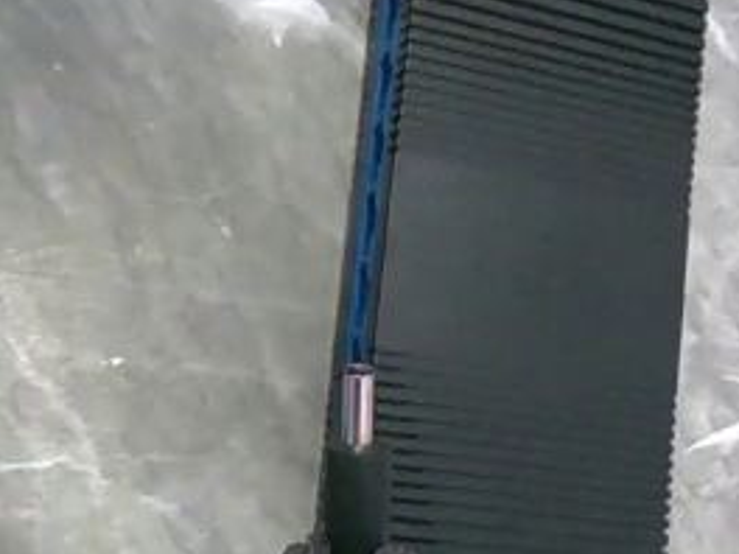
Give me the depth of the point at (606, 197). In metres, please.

Roughly 0.247 m

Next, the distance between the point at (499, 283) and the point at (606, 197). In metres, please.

Roughly 0.030 m

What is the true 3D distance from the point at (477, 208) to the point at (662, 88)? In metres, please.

Roughly 0.050 m

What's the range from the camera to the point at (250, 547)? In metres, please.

Roughly 0.238 m

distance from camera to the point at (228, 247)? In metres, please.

Roughly 0.248 m

